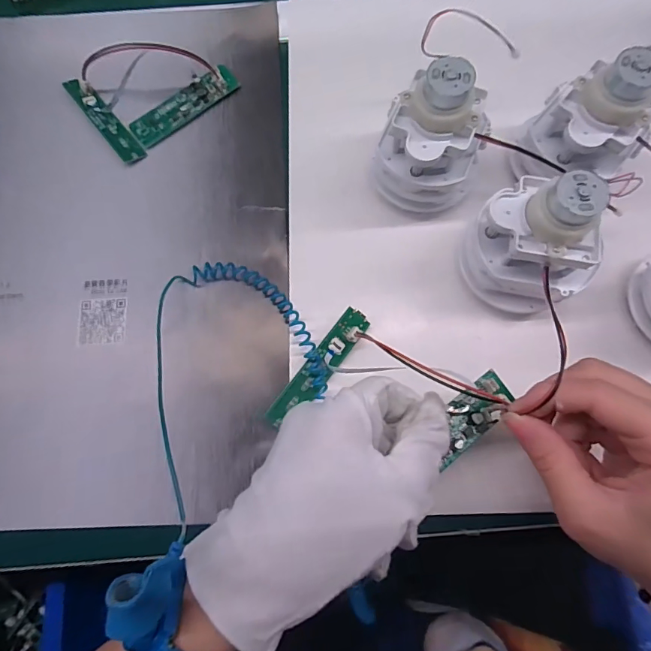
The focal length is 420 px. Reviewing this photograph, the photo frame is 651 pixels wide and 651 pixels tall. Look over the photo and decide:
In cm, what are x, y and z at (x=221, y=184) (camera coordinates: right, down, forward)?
(-7.1, -9.7, 28.6)

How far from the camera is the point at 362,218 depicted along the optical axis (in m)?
0.285

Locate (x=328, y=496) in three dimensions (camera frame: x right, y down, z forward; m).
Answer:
(0.001, 0.065, 0.162)

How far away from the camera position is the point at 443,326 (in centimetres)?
27.0

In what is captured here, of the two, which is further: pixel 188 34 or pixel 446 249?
pixel 188 34

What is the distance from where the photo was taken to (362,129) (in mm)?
297

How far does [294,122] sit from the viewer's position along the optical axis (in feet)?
0.976

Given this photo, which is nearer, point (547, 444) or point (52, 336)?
point (547, 444)

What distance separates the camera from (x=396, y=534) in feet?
0.532

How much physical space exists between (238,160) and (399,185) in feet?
0.382

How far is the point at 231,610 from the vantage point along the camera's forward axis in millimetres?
156

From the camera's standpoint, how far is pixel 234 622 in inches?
6.09

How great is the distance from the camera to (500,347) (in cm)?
25.9

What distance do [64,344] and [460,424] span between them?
23.7cm

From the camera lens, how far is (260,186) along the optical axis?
28.5 centimetres

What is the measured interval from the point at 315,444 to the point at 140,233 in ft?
0.634

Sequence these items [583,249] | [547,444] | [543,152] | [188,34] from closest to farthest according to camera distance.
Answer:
[547,444] → [583,249] → [543,152] → [188,34]

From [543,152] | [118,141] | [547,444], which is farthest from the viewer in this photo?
[118,141]

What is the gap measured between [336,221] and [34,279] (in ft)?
0.657

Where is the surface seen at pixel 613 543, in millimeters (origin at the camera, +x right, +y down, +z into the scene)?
(118, 88, 175)

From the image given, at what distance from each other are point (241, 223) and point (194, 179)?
49 mm

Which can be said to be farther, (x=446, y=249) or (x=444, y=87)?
(x=446, y=249)

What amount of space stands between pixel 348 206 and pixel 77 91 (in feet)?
0.698
